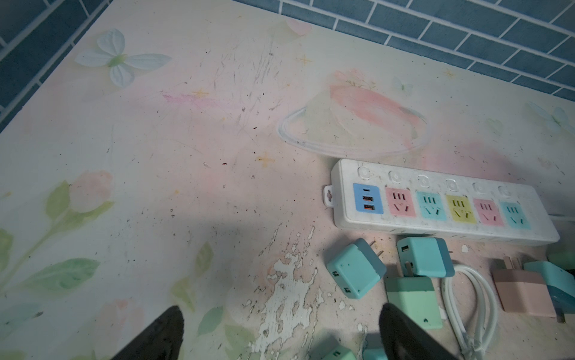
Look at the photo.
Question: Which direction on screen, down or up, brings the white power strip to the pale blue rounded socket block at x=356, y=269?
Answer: down

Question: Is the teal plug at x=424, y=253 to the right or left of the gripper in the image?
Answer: right

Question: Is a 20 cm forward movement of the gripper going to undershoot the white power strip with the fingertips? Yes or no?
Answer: No

